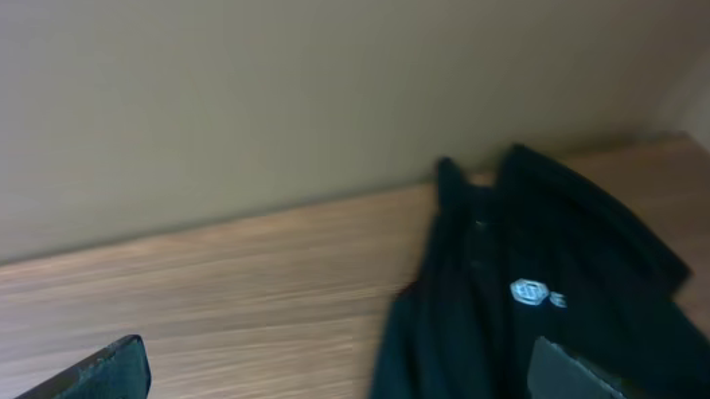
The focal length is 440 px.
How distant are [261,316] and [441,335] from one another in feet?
0.474

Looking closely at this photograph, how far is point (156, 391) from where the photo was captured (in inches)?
12.54

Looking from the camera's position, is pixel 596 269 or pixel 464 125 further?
pixel 464 125

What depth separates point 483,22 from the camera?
328 mm

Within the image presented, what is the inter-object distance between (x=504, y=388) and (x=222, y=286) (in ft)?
0.774

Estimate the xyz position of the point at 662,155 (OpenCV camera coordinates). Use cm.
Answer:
(32.2, -4.7, 45.8)

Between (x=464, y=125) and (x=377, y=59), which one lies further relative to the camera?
(x=464, y=125)

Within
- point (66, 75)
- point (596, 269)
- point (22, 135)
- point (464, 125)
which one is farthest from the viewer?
point (464, 125)

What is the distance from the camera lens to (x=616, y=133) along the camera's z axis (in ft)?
1.531

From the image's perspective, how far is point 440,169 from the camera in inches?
17.27

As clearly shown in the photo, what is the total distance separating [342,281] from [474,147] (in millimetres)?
187

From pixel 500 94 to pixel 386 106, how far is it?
0.346ft

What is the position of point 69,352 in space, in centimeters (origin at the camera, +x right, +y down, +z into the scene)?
(-22.7, 12.2, 34.0)

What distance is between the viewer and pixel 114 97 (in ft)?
1.013

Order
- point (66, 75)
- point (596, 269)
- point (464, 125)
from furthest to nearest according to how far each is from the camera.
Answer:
1. point (464, 125)
2. point (596, 269)
3. point (66, 75)

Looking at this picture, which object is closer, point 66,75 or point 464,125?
point 66,75

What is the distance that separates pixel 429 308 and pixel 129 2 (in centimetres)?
29.1

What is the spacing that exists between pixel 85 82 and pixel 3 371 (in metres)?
0.235

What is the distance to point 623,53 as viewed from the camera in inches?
15.02

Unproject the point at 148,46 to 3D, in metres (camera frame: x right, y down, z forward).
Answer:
(-0.137, -0.102, 0.286)

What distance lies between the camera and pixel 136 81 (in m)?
0.303

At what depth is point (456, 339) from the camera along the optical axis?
0.315 metres

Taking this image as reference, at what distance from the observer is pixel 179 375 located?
1.068 ft
